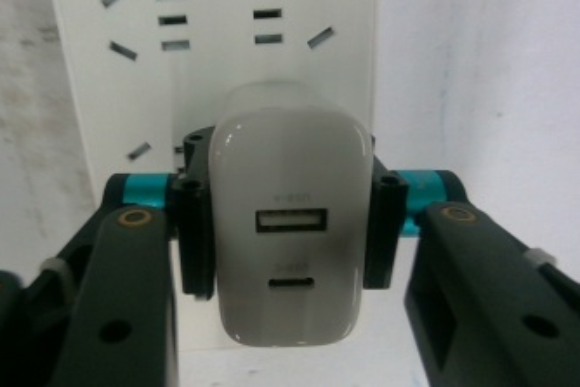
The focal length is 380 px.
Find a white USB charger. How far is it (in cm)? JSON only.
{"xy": [285, 223], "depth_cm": 8.3}
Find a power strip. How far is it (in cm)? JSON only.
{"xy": [224, 49], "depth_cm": 10.2}
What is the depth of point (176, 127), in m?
0.109
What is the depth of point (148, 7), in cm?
9.8
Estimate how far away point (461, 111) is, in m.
0.140
